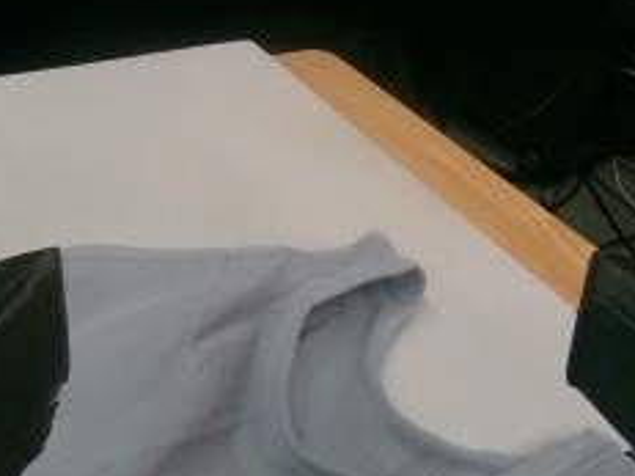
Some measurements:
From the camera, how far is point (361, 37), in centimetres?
134

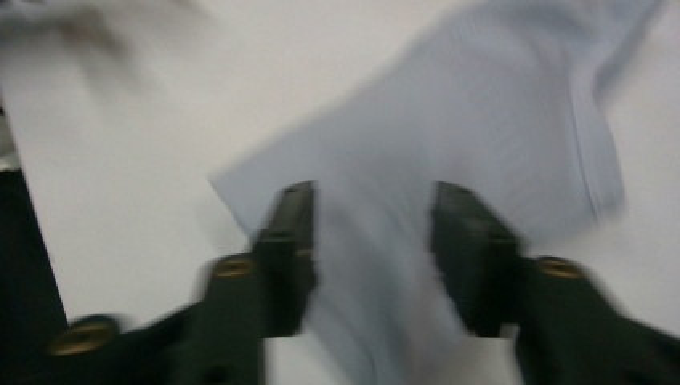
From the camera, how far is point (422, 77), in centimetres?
21

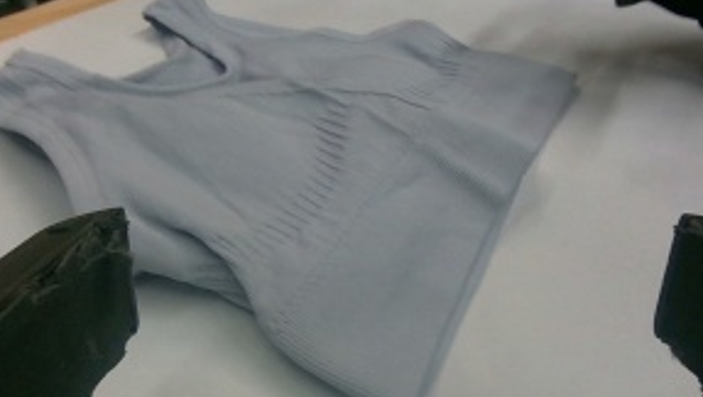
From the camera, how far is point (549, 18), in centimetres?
48

